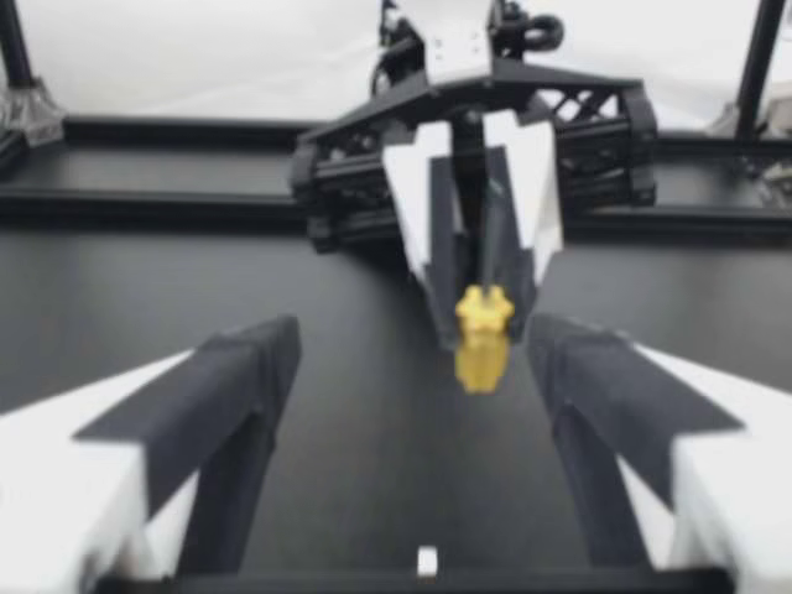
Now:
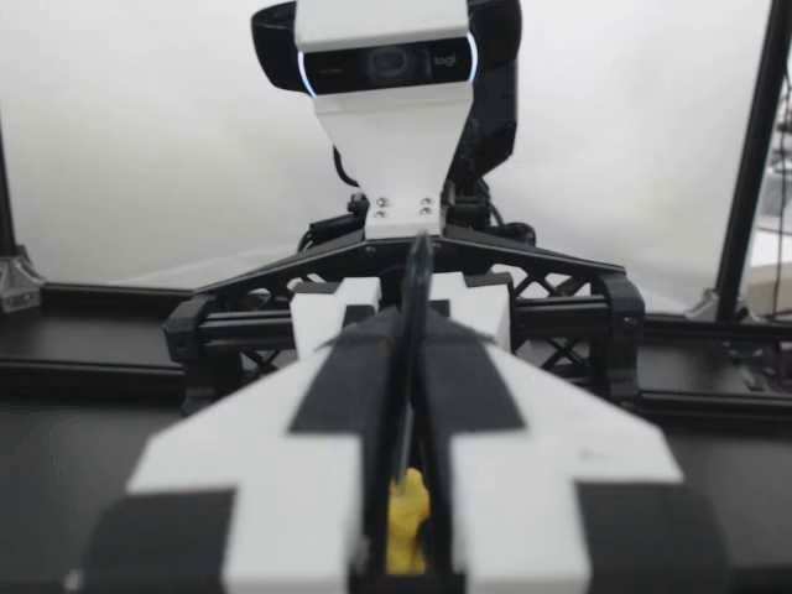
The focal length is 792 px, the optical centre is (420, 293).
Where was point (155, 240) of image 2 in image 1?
[170, 69]
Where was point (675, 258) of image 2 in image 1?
[697, 72]
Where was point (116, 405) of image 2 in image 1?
[150, 231]
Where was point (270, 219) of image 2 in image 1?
[284, 43]
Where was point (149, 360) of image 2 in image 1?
[176, 188]
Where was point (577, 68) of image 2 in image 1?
out of view
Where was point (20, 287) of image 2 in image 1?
[42, 120]
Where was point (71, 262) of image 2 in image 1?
[89, 94]
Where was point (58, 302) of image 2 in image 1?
[82, 134]
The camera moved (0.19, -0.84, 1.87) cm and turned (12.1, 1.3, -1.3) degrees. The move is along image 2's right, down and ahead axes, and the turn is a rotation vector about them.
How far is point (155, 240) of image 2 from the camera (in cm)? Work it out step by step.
Same point in image 1: (170, 69)
Lens distortion: small
Without the rotation = (170, 69) rotated by (-12.1, -1.3, 1.3) degrees = (163, 235)
Parallax in x = 163 − 155 = 8 px, too small to triangulate
Estimated depth ≈ 87.7 cm
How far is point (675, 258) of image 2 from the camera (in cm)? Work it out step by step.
Same point in image 1: (697, 72)
Lens distortion: small
Without the rotation = (697, 72) rotated by (-12.1, -1.3, 1.3) degrees = (671, 251)
Parallax in y = 251 − 258 = -7 px, too small to triangulate
Estimated depth ≈ 81.9 cm
